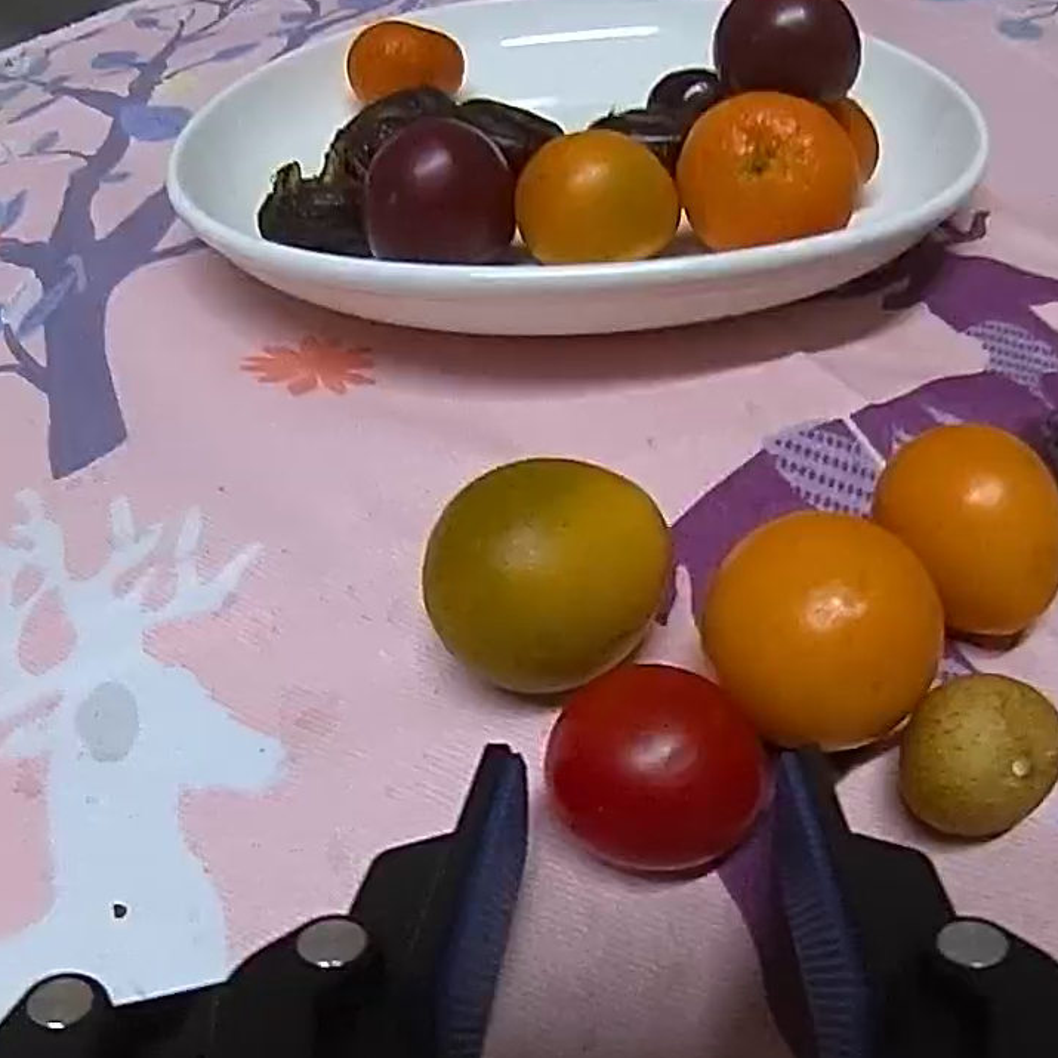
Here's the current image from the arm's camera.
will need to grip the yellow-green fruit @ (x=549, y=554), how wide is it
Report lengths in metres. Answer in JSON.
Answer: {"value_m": 0.04}
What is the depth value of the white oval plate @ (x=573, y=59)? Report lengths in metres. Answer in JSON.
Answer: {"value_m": 0.34}
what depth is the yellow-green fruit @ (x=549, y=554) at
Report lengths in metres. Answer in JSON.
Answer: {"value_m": 0.14}
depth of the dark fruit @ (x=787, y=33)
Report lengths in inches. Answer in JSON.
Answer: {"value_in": 8}
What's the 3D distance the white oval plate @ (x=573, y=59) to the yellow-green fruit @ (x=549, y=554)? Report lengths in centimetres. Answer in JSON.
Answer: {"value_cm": 28}
